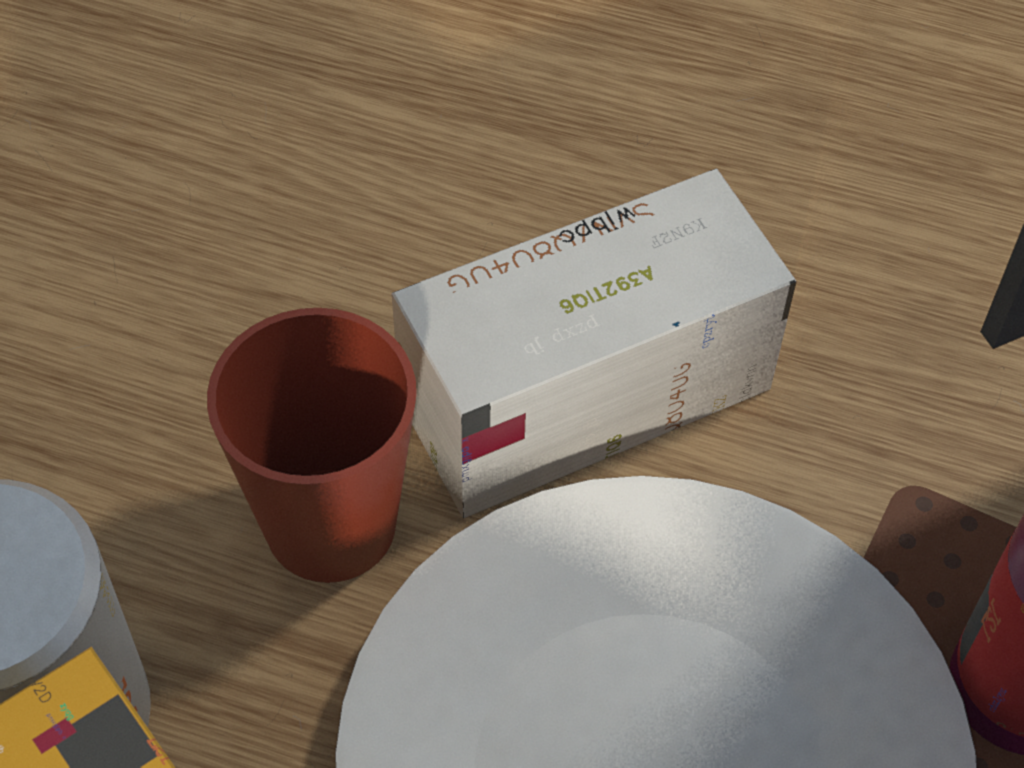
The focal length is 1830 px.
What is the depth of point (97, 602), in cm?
56.3
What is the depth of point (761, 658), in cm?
66.4
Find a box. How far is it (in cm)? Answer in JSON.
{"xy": [592, 339], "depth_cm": 65.4}
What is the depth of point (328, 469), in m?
0.705
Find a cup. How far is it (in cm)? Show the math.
Location: (317, 424)
Opposite edges: (238, 482), (415, 397)
Size in the image = √((415 − 238)² + (482 − 397)²) = 196 px
True size ≈ 6.7 cm
Distance = focal length × true size ÷ size in the image = 1830 × 6.7 ÷ 196 = 62.6 cm
